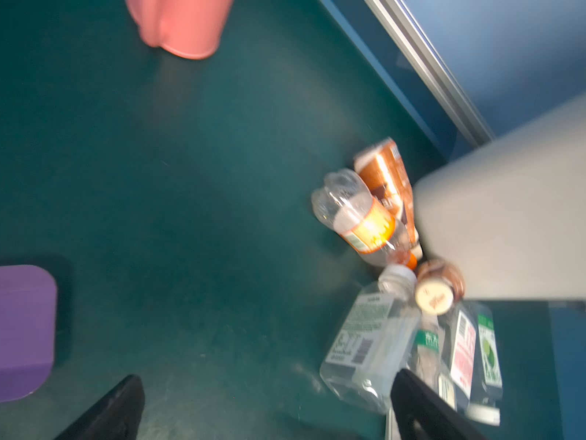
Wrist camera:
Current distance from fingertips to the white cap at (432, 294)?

23.3 cm

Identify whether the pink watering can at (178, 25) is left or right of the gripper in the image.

left

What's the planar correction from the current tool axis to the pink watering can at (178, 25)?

left: 7.6 cm and up: 15.0 cm

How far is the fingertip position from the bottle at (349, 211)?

21.0 cm

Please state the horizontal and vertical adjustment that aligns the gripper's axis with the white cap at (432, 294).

right: 17.4 cm and down: 7.3 cm

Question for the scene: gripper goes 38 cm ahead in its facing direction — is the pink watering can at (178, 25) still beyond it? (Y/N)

N

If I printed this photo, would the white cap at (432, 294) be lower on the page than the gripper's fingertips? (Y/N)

N

